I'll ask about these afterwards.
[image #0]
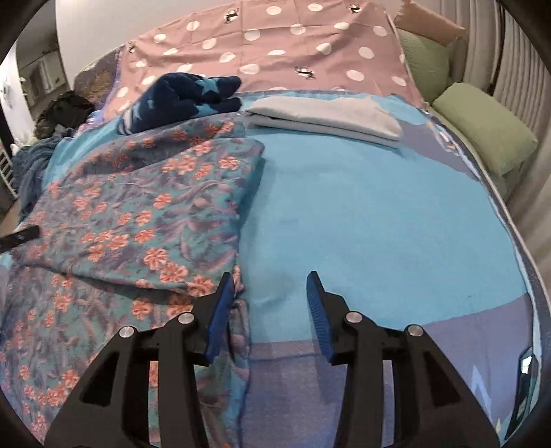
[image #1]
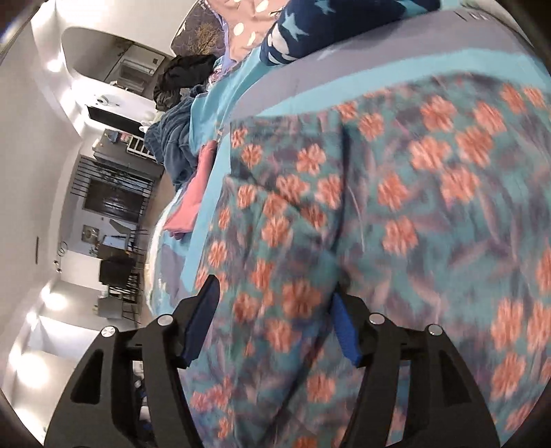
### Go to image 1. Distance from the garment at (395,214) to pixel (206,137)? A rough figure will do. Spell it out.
eight hundred five millimetres

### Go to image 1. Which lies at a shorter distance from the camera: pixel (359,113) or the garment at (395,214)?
the garment at (395,214)

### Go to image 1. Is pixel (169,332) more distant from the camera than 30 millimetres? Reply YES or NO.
YES

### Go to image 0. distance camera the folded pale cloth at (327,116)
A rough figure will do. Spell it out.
two hundred forty-six millimetres

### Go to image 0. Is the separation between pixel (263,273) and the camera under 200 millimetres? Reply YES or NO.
YES

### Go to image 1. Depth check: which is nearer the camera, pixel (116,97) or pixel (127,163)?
pixel (116,97)

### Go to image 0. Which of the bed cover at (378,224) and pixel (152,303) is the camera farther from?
the bed cover at (378,224)

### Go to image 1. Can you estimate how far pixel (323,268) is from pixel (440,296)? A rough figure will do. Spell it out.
sixty-six millimetres

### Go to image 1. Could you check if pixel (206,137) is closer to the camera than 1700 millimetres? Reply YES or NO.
YES

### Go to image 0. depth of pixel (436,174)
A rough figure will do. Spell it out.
two hundred thirty-one millimetres

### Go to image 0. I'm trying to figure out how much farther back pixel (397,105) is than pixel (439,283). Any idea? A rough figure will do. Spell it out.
three hundred twenty-seven millimetres

